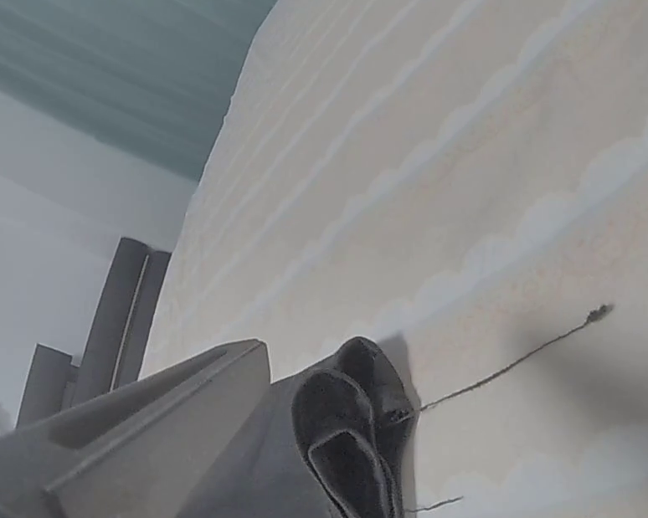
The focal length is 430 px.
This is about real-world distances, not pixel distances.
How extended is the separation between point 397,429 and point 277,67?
0.64 meters

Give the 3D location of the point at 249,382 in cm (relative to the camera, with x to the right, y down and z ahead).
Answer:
(-1.7, 2.8, 10.3)

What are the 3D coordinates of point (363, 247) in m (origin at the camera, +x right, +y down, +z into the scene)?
(0.020, -0.006, 0.232)

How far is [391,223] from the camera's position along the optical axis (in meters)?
0.21

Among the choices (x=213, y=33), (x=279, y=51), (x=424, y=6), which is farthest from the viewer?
(x=213, y=33)

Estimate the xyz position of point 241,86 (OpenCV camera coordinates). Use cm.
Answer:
(-21.3, -39.9, 101.2)

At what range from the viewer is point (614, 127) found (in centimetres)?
10.8

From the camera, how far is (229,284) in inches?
17.76

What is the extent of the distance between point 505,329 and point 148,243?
2370 mm

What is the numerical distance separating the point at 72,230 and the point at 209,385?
8.265 feet

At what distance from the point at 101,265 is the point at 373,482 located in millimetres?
2568

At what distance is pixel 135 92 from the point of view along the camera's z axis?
197.0 cm

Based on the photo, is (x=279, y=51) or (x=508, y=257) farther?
(x=279, y=51)

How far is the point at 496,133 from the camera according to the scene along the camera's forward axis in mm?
159

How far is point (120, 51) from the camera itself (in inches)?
69.64

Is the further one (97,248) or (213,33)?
(97,248)

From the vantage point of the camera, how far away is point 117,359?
206.5 cm

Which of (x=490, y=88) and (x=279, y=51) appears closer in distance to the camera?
(x=490, y=88)

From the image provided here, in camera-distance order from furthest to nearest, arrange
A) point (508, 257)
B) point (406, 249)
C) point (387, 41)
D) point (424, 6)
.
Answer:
point (387, 41) → point (424, 6) → point (406, 249) → point (508, 257)

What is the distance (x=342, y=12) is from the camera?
0.44 meters

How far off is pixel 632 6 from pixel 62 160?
2.57 metres

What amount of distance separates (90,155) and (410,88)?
244.9 centimetres

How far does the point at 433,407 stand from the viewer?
0.15 meters
